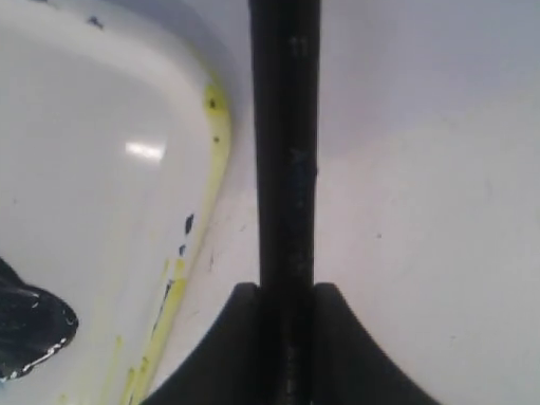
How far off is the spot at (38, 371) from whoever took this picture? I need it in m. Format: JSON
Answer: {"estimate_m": 0.217}
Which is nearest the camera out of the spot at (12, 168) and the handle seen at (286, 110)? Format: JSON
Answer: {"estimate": "handle seen at (286, 110)"}
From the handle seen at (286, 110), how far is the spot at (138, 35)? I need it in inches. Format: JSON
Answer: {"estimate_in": 2.6}
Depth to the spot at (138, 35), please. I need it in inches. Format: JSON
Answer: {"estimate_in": 5.3}
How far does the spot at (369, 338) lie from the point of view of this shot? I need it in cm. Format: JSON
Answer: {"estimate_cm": 9.3}
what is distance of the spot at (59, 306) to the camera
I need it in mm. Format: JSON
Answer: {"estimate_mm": 197}
